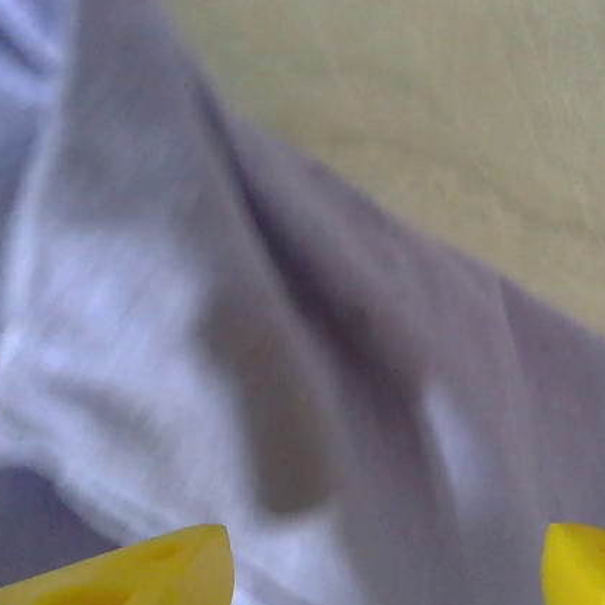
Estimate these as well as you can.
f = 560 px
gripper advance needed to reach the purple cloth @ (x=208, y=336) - 39 millimetres
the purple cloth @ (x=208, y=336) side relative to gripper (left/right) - Left
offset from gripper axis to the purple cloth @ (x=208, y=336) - 37 millimetres to the left; 21 millimetres up
